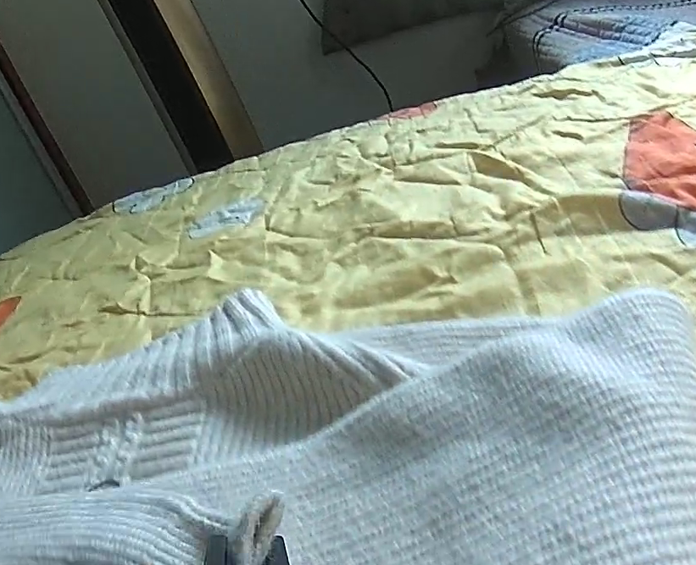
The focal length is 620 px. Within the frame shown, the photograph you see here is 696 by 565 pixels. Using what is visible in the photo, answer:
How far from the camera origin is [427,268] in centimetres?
33.2

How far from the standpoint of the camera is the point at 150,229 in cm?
58.8

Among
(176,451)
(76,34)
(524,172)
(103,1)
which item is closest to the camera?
(176,451)

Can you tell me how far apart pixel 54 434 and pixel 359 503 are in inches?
7.51

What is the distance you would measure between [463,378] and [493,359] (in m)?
0.012

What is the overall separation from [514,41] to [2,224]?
1.134 metres

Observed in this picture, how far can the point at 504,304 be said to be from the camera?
28.5 centimetres

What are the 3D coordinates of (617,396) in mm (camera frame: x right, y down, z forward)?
(75, 28, 162)

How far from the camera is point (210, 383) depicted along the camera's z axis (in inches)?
11.04

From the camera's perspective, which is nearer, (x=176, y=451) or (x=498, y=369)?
(x=498, y=369)

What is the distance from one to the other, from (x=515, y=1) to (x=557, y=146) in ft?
3.334

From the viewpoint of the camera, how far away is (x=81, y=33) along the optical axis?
4.479ft

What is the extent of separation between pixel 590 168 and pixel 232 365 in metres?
0.266

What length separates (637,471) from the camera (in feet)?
0.458

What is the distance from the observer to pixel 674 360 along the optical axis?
169mm

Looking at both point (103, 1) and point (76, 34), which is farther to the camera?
point (76, 34)

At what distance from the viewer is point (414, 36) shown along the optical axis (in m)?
1.317

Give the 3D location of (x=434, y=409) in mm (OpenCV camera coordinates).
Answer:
(28, 40, 199)

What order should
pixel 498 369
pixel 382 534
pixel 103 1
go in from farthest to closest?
pixel 103 1, pixel 498 369, pixel 382 534

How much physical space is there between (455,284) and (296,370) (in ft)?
0.338

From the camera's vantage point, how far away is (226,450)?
0.248 m

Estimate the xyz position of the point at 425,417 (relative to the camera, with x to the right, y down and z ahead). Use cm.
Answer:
(2.5, 4.2, 19.8)
